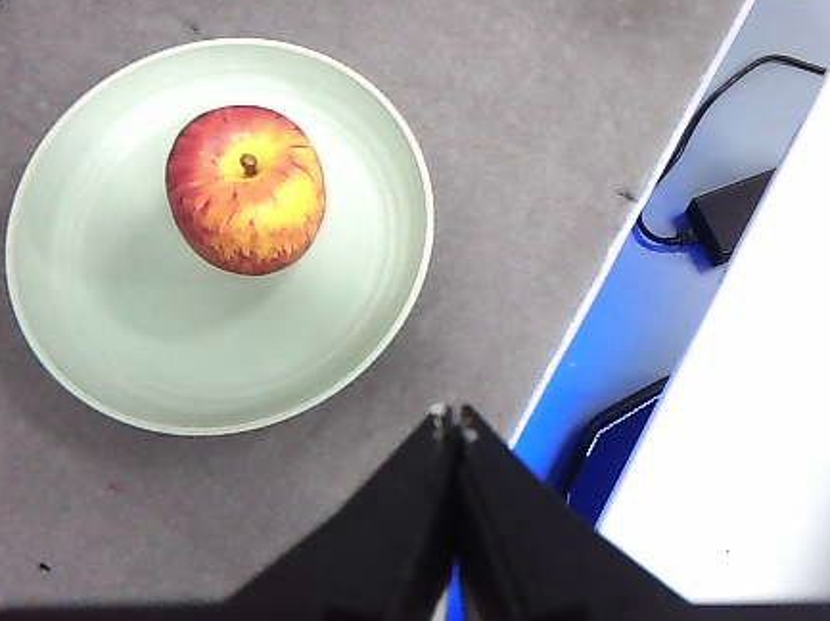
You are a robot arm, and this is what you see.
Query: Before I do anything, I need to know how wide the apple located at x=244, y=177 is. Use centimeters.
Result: 6.8
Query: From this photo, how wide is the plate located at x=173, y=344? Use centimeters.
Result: 19.6
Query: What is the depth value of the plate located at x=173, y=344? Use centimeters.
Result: 41.4
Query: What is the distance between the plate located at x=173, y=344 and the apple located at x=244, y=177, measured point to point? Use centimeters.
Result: 9.8
